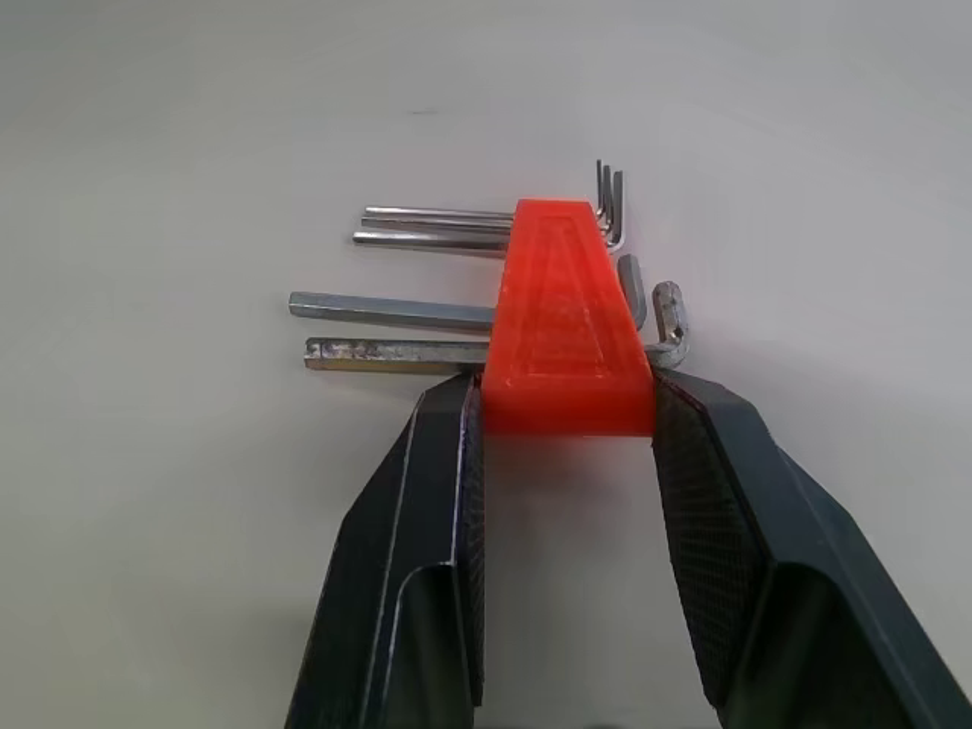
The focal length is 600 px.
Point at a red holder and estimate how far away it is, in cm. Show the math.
Position in the image: (565, 322)
Edges: (496, 316), (631, 318)
Apparent size = sqrt((631 - 496)**2 + (318 - 316)**2) = 135 px
True size ~ 2.2 cm
Depth = focal length * true size / apparent size = 600 * 2.2 / 135 = 9.8 cm
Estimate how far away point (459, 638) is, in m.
0.063
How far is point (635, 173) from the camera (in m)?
0.140
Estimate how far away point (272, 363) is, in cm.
11.1
